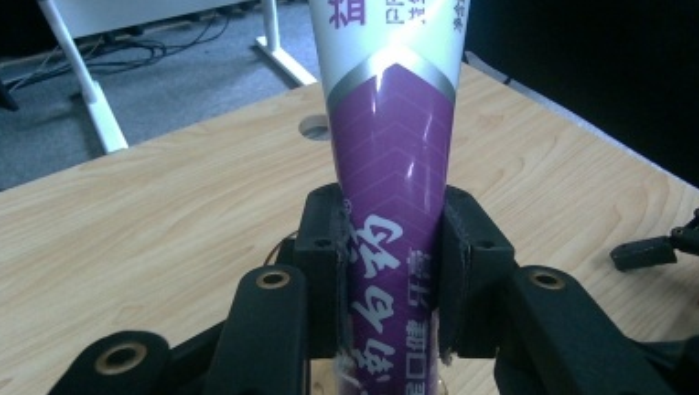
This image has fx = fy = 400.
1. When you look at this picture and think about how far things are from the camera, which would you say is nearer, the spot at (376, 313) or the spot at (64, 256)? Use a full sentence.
Between the spot at (376, 313) and the spot at (64, 256), the one that comes first in depth is the spot at (376, 313).
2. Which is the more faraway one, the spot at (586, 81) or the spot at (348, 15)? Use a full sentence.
For the spot at (586, 81) versus the spot at (348, 15), the deeper object is the spot at (586, 81).
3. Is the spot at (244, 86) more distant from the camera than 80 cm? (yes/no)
yes
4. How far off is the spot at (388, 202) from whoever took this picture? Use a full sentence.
In camera coordinates, the spot at (388, 202) has a depth of 8.7 cm.
